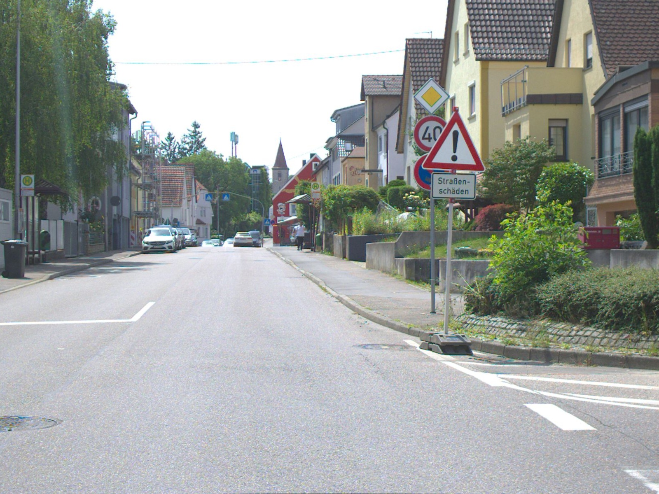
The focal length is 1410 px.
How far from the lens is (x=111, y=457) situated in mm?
9036

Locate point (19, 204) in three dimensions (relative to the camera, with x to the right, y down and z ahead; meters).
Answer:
(-10.43, -1.41, 47.39)

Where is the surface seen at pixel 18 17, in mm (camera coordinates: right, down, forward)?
(-10985, -8060, 49814)

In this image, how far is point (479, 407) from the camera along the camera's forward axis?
11.6 metres

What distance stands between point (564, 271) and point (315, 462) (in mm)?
9745

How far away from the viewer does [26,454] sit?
912cm

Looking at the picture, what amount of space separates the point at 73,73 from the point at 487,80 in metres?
18.1

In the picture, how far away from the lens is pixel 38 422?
10.8 m

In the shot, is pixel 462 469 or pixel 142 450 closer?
pixel 462 469

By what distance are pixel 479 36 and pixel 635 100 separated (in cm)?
2756

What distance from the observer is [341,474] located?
8509 millimetres

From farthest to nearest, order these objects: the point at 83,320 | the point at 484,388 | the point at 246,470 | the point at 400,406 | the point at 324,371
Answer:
the point at 83,320 → the point at 324,371 → the point at 484,388 → the point at 400,406 → the point at 246,470

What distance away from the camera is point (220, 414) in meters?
11.1

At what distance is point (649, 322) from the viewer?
1618 cm

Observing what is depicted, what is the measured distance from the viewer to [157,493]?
7.85 m

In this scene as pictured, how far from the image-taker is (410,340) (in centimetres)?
1861

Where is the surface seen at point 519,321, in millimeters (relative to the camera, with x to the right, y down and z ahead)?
(2434, 953, 18105)

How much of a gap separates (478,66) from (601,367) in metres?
46.0

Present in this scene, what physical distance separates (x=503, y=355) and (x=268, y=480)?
9.18m

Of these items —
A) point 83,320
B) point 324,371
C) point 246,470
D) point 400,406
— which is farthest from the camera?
point 83,320

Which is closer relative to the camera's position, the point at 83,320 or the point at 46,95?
the point at 83,320

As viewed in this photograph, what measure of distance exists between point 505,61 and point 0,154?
20.7 metres

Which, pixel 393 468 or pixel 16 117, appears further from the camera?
pixel 16 117
